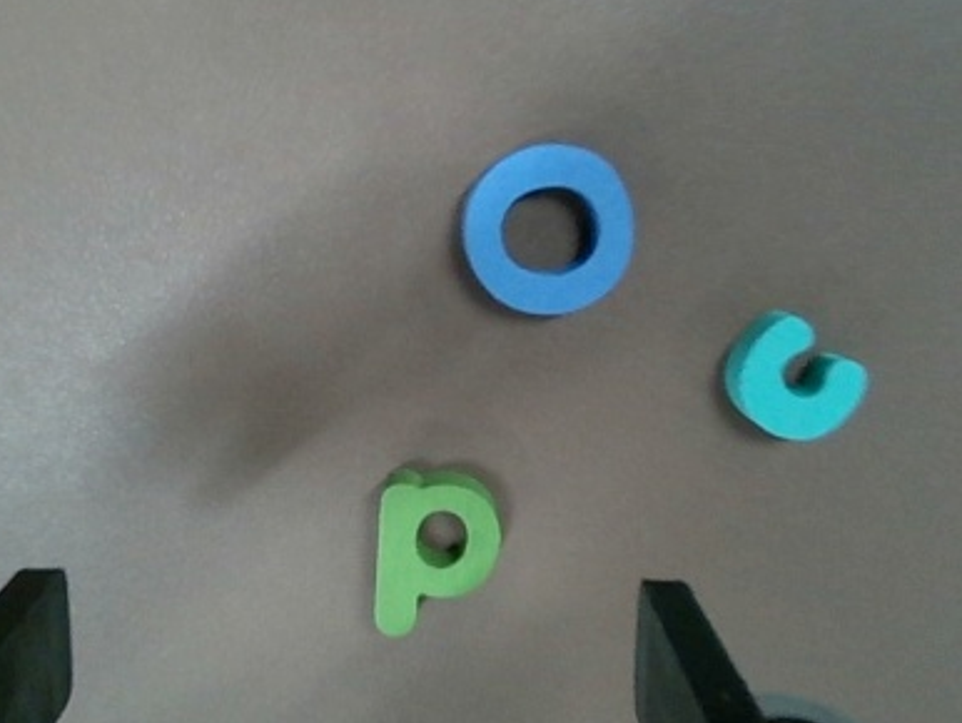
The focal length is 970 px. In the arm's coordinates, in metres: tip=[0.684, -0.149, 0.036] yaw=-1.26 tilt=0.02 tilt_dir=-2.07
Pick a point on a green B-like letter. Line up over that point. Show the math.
Green B-like letter: at (419, 572)
Going straight down, the gripper lands at: (362, 542)
Error right in the image ≈ 0.013 m
Error up in the image ≈ -0.003 m
Image right, in the arm's axes = (cos(yaw), sin(yaw)) = (cos(-1.26), sin(-1.26)) = (0.306, -0.952)
Image up, in the arm's axes = (-sin(yaw), cos(yaw)) = (0.952, 0.306)
Move = error right * image right + error up * image up = 0.013 * (0.306, -0.952) + (-0.003) * (0.952, 0.306) = (0.001, -0.013) m
Goal = tip + move = (0.684, -0.149) + (0.001, -0.013) = (0.685, -0.162) m
Distance to move = sqrt(0.001^2 + (-0.013)^2) = 0.013 m
Lined up before the move (within 0.02 m)? 0.013 < 0.02, so yes
